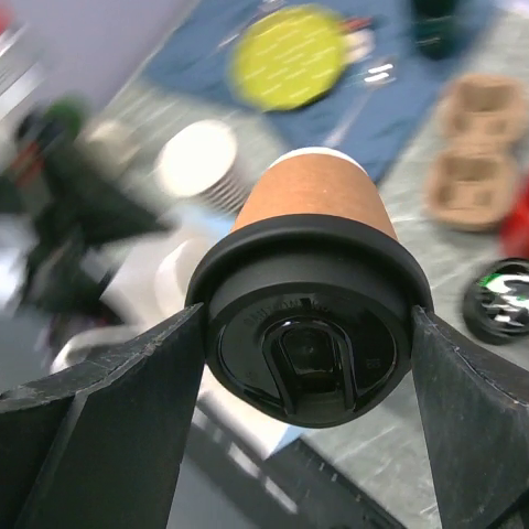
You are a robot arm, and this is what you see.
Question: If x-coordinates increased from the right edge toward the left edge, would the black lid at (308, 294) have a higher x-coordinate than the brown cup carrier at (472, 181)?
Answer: Yes.

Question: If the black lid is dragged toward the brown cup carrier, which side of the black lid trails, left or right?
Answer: Left.

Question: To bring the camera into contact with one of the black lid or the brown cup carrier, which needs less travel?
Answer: The black lid.

